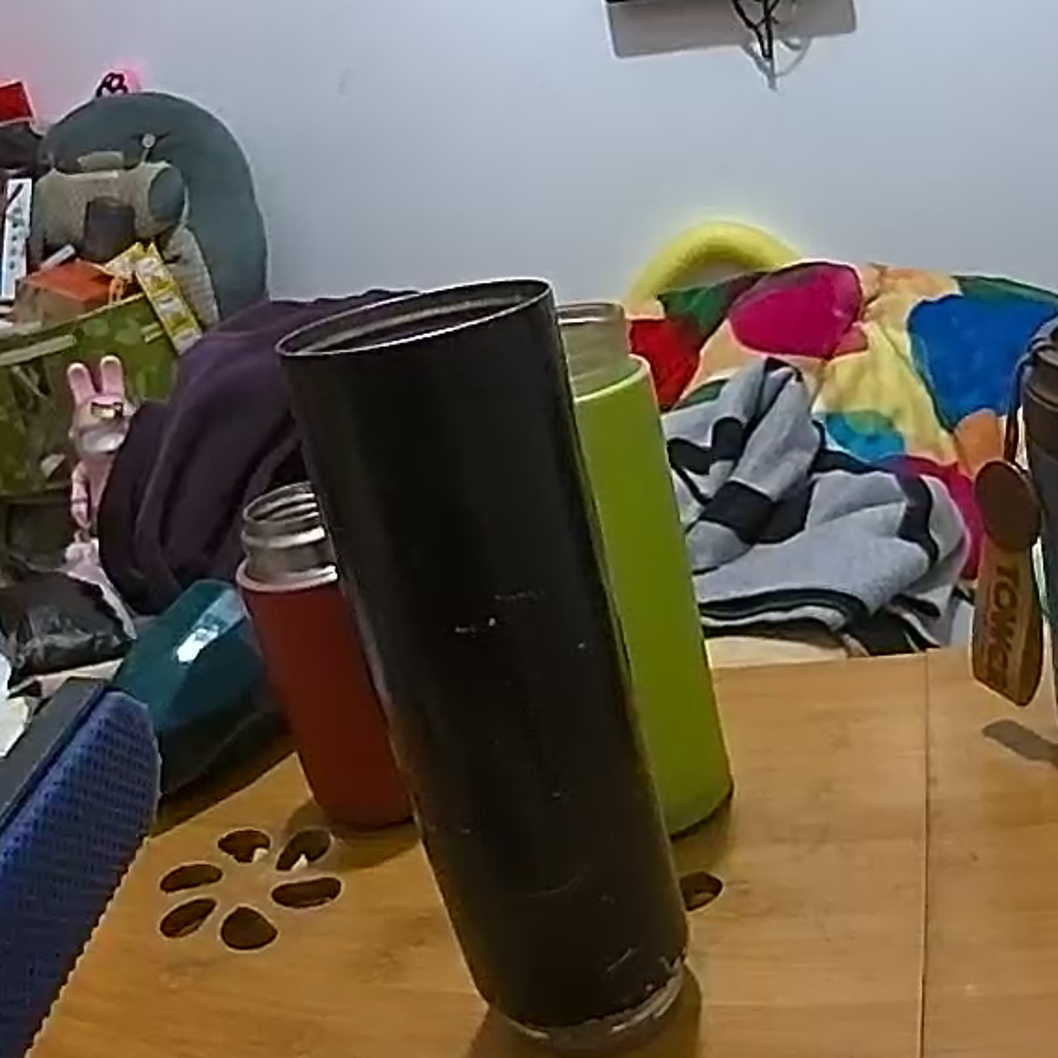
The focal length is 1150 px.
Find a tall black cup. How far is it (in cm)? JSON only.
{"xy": [434, 408], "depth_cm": 23.1}
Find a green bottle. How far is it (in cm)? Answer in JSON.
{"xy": [632, 492], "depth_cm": 35.3}
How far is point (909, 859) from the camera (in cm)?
34.1
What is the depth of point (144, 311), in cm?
189.7
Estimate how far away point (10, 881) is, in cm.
7.8
